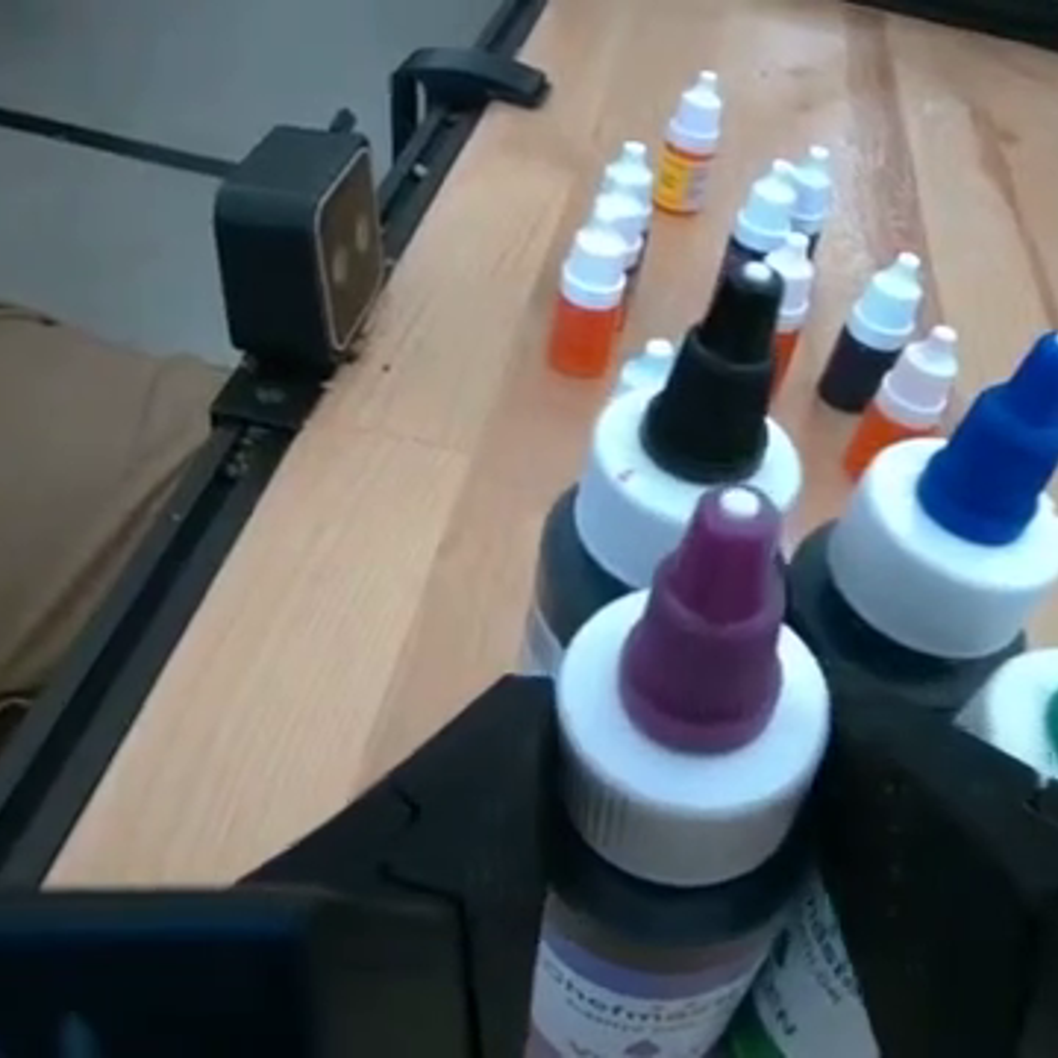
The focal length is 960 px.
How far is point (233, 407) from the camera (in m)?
0.245
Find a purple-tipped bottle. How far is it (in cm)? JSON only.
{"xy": [692, 706], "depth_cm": 8.5}
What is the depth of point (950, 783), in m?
0.075
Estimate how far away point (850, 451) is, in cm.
26.6
